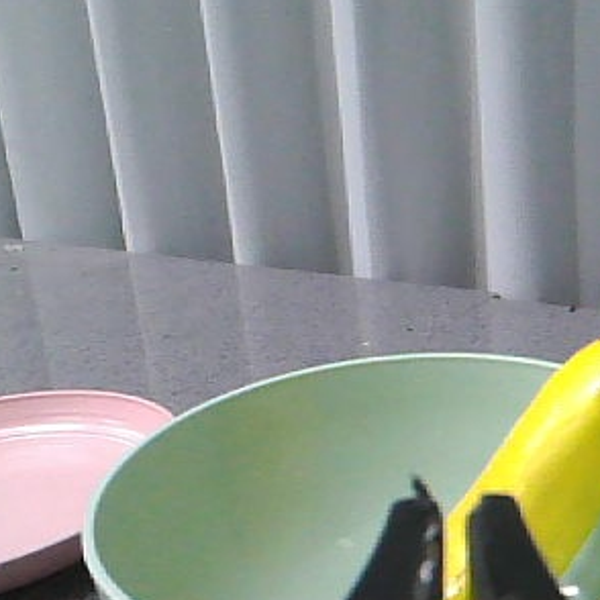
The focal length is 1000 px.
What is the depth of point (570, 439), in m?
0.34
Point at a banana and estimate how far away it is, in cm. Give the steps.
Pixel: (562, 460)
Edges: (494, 455), (595, 528)
Size in pixels = sqrt((595 - 494)^2 + (528 - 455)^2) = 125 px
Physical size ≈ 4.2 cm
Depth = focal length * physical size / size in pixels = 1000 * 4.2 / 125 = 33.6 cm
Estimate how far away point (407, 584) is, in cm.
9.1
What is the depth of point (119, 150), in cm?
98.5
